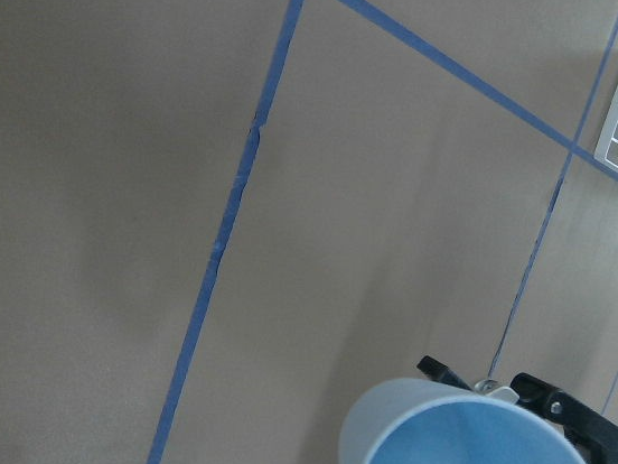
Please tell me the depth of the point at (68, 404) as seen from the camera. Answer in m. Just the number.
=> 0.310
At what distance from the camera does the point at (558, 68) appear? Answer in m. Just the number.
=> 0.520
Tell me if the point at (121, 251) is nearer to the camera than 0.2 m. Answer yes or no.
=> no
